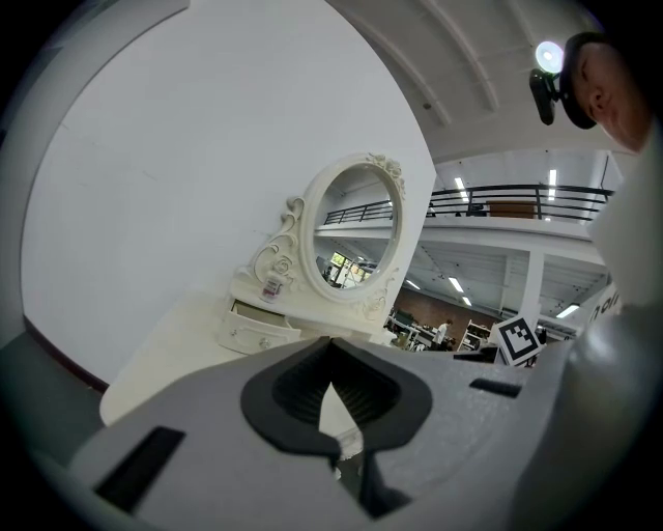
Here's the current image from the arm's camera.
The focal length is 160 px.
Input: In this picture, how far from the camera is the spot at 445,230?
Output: 2630 mm
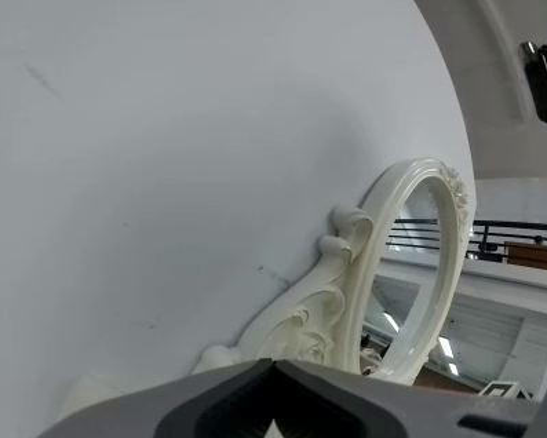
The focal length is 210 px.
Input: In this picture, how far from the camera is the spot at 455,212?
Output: 547 mm
